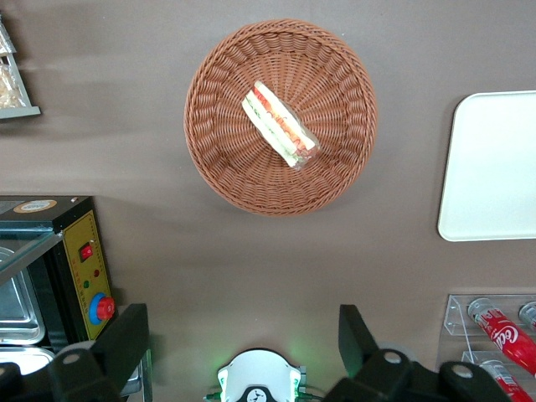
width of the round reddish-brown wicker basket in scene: 293 mm
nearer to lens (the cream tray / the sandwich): the sandwich
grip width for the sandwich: 53 mm
